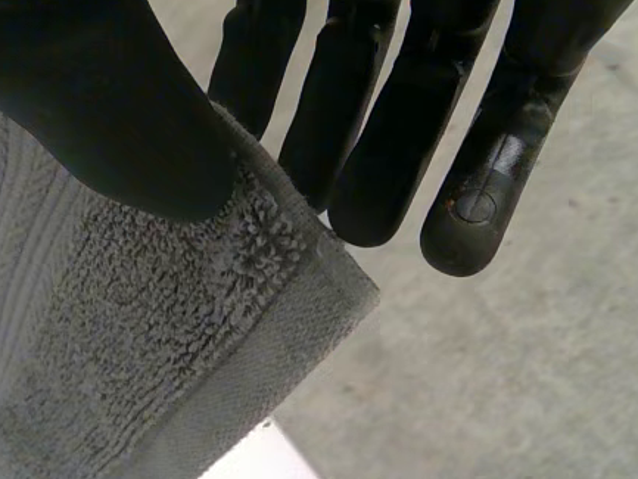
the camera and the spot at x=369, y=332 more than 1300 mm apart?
no
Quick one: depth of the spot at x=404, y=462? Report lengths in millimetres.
713 mm
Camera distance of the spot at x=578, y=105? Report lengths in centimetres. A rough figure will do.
64 cm
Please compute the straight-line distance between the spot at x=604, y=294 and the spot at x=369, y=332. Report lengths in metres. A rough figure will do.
0.26 m
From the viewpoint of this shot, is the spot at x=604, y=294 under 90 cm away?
yes
